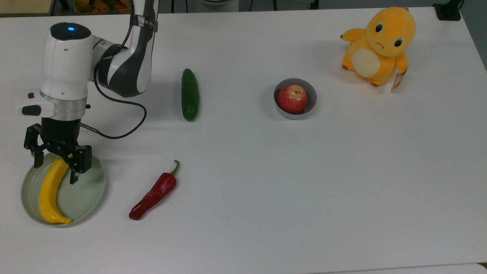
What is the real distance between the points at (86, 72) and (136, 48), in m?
0.111
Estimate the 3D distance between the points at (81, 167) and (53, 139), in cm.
8.5
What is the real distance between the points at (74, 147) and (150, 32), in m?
0.297
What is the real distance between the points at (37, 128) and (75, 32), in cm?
25.6
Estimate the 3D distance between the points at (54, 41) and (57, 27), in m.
0.031
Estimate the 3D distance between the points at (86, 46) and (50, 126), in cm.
18.7
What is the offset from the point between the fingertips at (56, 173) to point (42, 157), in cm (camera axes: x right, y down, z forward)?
-3.1, -3.7, -0.1
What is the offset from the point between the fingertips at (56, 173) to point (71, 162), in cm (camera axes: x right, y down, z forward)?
5.7, -3.0, -4.1
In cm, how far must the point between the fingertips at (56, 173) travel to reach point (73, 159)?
7.6
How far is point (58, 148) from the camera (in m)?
0.731
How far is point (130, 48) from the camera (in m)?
0.701
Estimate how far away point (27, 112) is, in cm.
64.7
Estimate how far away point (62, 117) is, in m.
0.676
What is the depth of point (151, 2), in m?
0.689
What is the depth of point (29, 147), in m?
0.757
